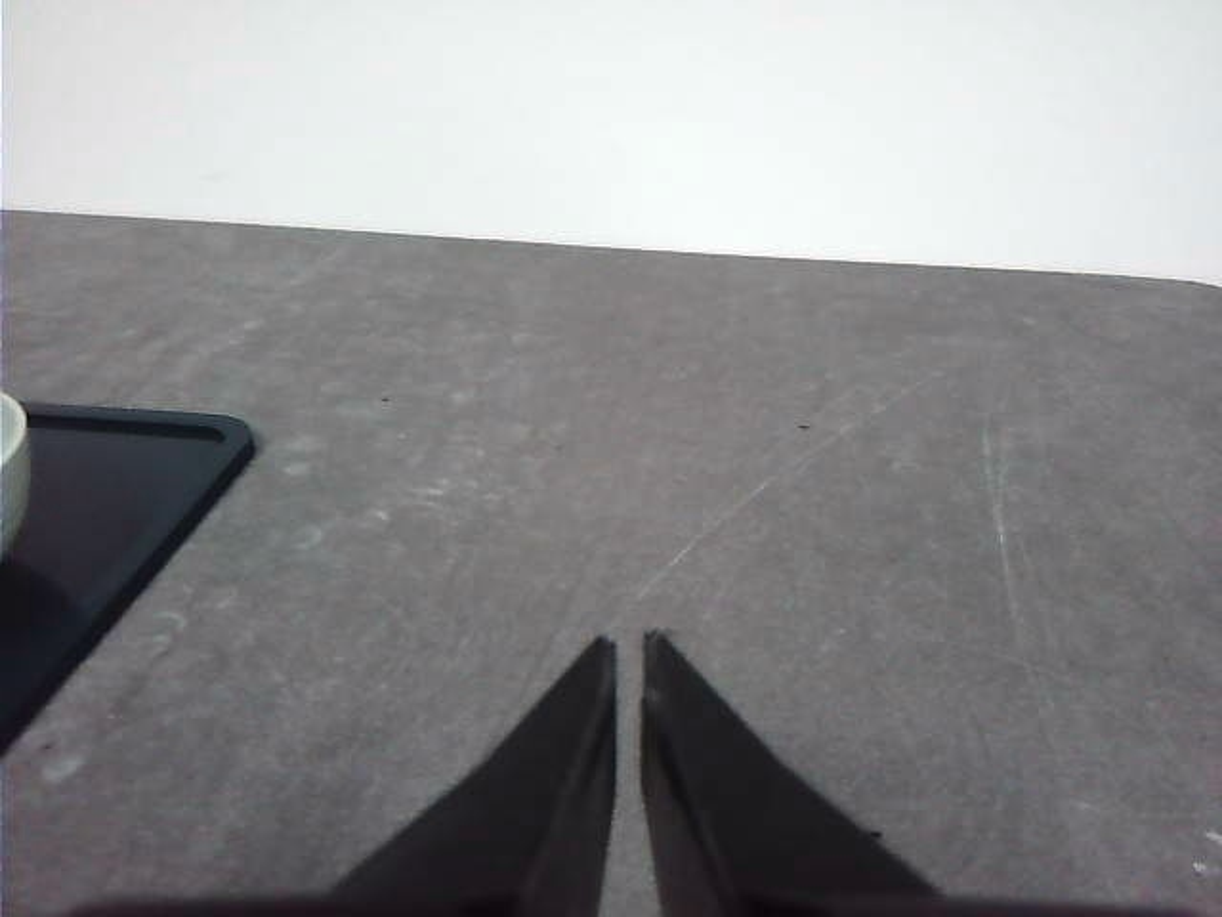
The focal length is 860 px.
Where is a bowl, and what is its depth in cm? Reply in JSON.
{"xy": [8, 478], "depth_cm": 28.7}
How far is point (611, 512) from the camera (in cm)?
38.3
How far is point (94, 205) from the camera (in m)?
0.716
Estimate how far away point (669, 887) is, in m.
0.098
